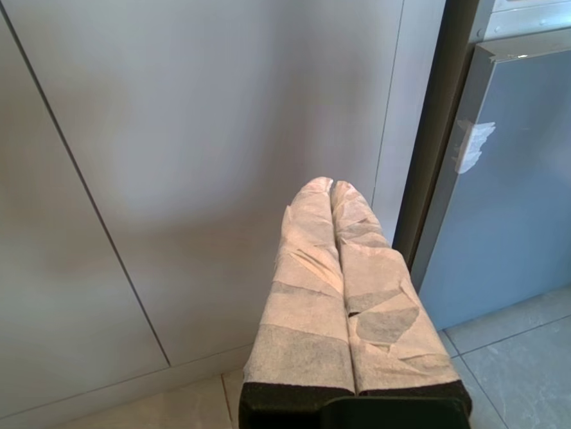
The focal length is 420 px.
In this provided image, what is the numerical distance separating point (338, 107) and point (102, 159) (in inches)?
13.71

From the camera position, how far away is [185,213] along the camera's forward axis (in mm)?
691

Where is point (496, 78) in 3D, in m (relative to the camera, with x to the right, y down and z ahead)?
(0.294, -0.191, 0.586)

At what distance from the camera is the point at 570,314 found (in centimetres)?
119.1

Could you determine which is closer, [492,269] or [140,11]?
[140,11]

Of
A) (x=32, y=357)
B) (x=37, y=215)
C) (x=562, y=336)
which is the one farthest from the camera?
(x=562, y=336)

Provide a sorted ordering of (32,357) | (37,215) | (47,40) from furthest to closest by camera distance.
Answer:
(32,357) → (37,215) → (47,40)

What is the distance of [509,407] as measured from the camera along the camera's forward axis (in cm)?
102.1

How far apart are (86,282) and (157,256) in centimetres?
12.8

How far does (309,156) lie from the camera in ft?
2.271

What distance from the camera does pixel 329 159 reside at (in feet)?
2.327

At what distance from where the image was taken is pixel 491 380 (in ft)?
3.501

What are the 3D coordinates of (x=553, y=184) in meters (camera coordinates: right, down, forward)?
(0.526, -0.058, 0.821)

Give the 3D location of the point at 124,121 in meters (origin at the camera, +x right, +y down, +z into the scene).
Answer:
(-0.210, -0.121, 0.551)

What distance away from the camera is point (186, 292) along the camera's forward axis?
2.722 feet

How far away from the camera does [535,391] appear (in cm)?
104.6

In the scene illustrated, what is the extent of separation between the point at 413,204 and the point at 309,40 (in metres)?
0.441

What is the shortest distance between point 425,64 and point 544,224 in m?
0.520

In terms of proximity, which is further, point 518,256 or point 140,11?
point 518,256

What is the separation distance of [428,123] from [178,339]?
0.682 m

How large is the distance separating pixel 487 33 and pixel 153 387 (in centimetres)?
102.2

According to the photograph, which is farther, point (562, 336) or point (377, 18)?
point (562, 336)

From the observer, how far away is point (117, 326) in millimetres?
840
